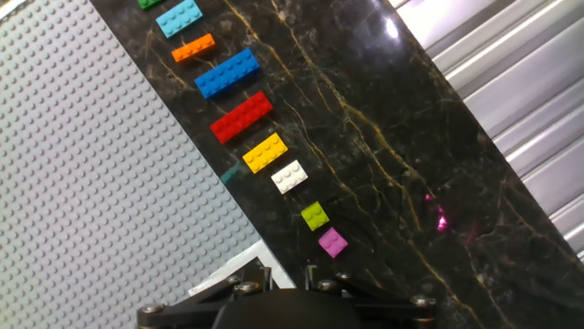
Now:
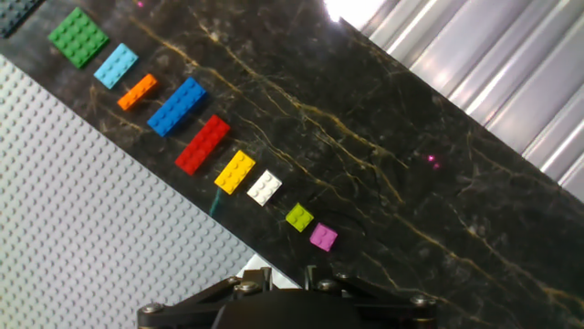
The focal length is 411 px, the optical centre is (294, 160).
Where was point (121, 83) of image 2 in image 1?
[179, 35]
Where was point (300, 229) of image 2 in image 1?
[312, 228]
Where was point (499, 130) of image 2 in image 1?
[532, 186]
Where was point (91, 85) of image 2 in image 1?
[150, 29]
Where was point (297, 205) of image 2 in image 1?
[316, 203]
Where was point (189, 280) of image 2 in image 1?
[188, 247]
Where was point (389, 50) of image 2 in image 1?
[447, 76]
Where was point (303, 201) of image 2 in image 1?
[322, 201]
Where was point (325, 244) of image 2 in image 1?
[332, 250]
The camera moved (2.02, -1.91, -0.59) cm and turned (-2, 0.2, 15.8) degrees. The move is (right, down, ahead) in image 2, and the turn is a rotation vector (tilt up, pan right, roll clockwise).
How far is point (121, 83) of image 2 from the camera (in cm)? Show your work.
Match in image 1: (179, 35)
Lens distortion: small
Corrected for the turn = (179, 35) rotated by (2, -0.2, -15.8) degrees = (144, 56)
Disparity in y = 56 − 83 = -27 px
Pixels from centre = 56 − 160 = -104 px
Depth = (focal length × move down − pixels from centre × move ahead) ÷ disparity = (411 × (-1.91) − (-104) × (-0.59)) ÷ (-27) = (-785.01 − 61.36) ÷ (-27) = -846.37 ÷ (-27) = 31.3 cm
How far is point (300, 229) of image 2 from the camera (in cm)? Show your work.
Match in image 1: (312, 228)
Lens distortion: small
Corrected for the turn = (312, 228) rotated by (2, -0.2, -15.8) degrees = (326, 206)
Disparity in x = 326 − 300 = 26 px
Pixels from centre = 326 − 294 = 32 px
Depth = (focal length × move right − pixels from centre × move ahead) ÷ disparity = (411 × 2.02 − 32 × (-0.59)) ÷ 26 = (830.22 − (-18.88)) ÷ 26 = 849.1 ÷ 26 = 32.7 cm
